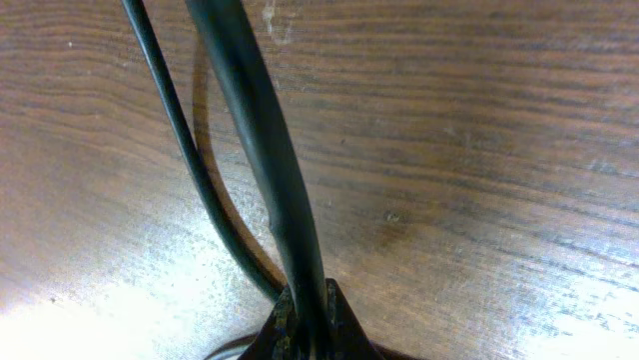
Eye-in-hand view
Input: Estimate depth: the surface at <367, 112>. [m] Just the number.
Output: 0.090
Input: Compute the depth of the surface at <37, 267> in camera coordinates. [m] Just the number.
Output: 0.248
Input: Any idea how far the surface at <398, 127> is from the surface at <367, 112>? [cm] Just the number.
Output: 1.0
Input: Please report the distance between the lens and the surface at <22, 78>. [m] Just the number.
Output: 0.176
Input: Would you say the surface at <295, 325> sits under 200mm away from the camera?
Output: Yes.
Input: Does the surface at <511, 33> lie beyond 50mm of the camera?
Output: Yes.
